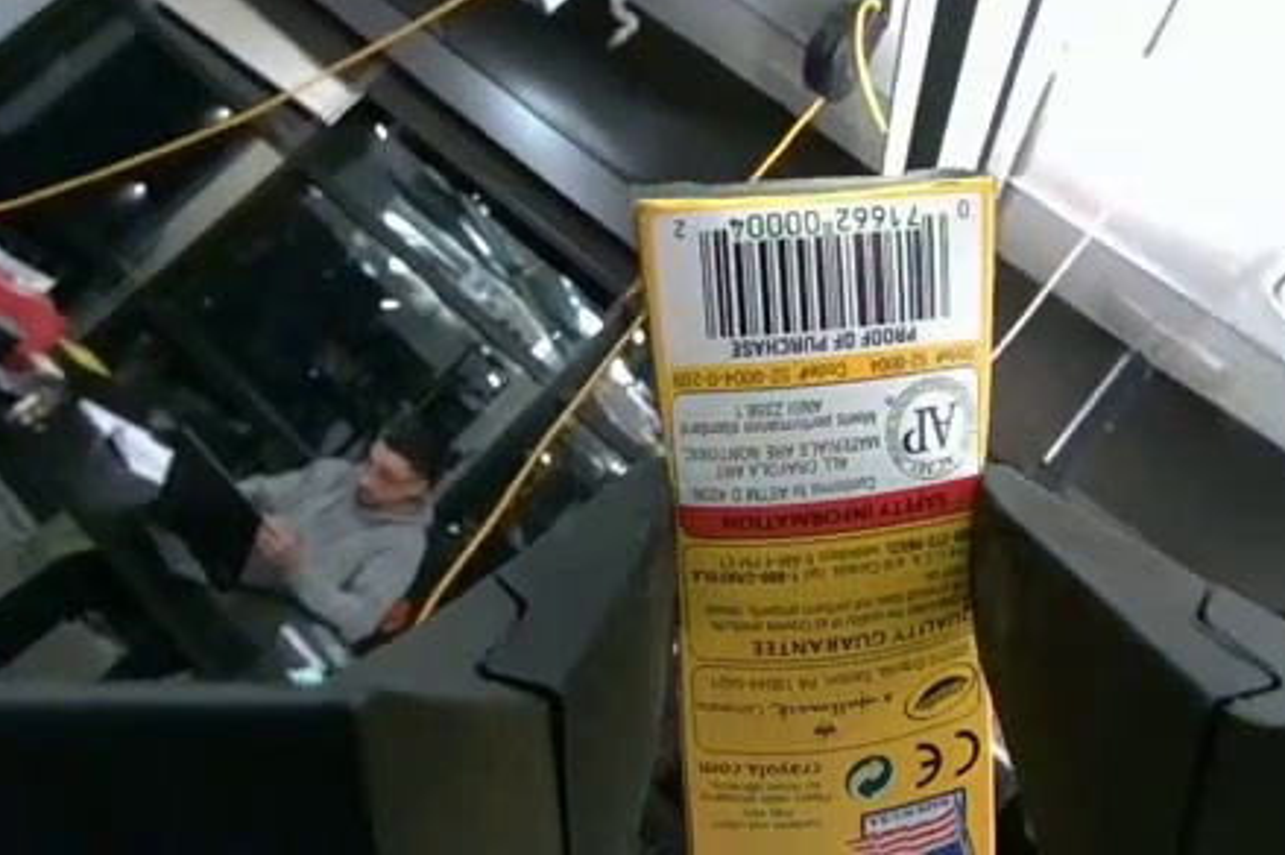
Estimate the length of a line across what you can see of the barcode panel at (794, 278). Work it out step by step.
Real size ≈ 2.4 cm
Endpoints: (703, 284), (948, 268)
Size in pixels = √((948 − 703)² + (284 − 268)²) = 246 px
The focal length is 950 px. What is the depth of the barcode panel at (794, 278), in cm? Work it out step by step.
Depth = focal length × real size / size in pixels = 950 × 2.4 / 246 = 9.3 cm
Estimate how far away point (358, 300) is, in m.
3.615
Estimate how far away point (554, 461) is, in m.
3.348
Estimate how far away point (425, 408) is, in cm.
348.2
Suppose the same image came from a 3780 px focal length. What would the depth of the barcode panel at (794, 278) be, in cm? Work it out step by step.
Depth = focal length × real size / size in pixels = 3780 × 2.4 / 246 = 36.9 cm
